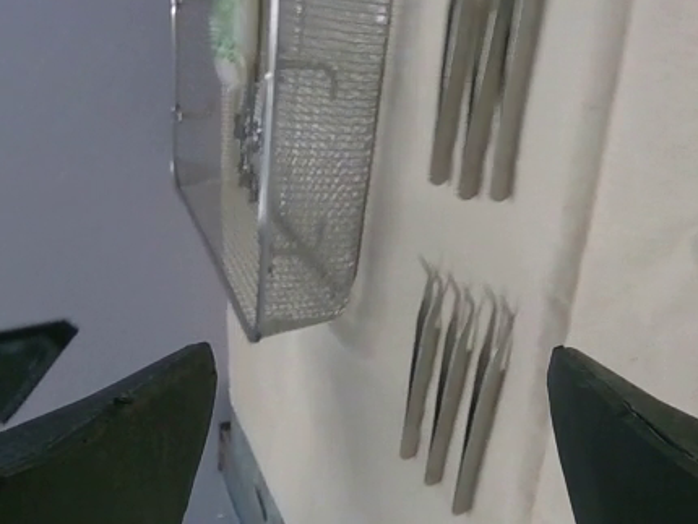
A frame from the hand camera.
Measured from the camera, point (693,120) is 17.7 centimetres away.
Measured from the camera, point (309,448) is 52.9 centimetres away.
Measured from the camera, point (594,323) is 21.8 centimetres away.
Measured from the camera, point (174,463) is 12.5 centimetres away.
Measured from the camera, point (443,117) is 30.2 centimetres away.
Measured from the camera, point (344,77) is 35.5 centimetres away.
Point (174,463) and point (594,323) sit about 15.3 centimetres from each other.
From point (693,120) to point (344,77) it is 21.4 centimetres.
